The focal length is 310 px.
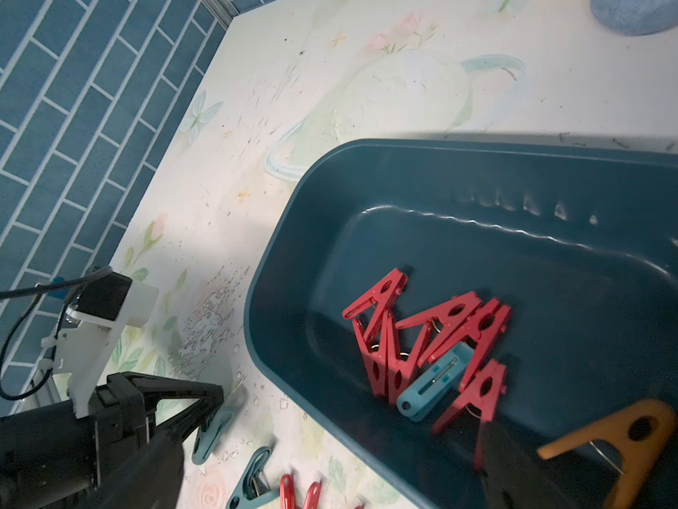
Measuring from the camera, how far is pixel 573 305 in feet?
0.605

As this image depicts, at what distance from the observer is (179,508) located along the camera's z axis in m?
0.271

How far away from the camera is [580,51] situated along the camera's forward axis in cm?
24.2

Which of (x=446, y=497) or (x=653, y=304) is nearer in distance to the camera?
(x=446, y=497)

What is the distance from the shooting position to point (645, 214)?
0.517 ft

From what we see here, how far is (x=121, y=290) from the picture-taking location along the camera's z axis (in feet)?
0.678

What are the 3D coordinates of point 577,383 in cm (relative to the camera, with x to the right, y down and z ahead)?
(12.7, 6.4, 17.1)

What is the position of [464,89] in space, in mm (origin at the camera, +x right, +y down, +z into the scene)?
(108, -133, 281)

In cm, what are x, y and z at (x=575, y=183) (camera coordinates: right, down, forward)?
(11.8, -3.3, 16.3)

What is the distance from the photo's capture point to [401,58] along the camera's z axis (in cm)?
33.7

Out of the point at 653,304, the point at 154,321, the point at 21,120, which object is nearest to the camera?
the point at 653,304

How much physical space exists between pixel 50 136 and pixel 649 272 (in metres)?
0.733

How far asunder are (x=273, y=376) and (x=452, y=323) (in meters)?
0.119

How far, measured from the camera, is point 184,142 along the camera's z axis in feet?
1.797

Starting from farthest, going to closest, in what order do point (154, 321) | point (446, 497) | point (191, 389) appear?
point (154, 321), point (191, 389), point (446, 497)

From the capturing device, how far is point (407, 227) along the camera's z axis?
25.6 cm

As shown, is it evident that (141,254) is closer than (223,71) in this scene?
Yes

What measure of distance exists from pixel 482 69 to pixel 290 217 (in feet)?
0.675

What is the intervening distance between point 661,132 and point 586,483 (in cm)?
19.1

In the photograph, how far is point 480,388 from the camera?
18.2 cm

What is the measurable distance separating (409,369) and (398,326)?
0.091 feet

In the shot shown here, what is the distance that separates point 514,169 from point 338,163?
118 mm

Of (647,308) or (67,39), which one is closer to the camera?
(647,308)
